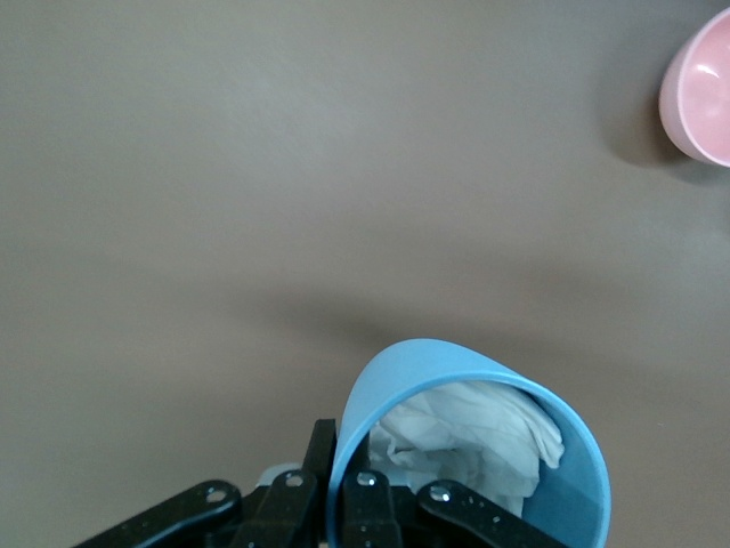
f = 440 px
Can you tell how far the spot at <310, 192> is from the camera?
Answer:
41.4cm
depth of the spot at <276, 274>
Answer:
42.5cm
Report the point-to-point distance between the spot at <310, 192> and the spot at <276, 274>.
Answer:
8.5cm
From where this photo was taken, how far away is the spot at <41, 267>?
Answer:
40.6cm
I need to know: is the spot at <650, 311> nearer the camera than the spot at <556, 517> is? Yes or no?
Answer:
no
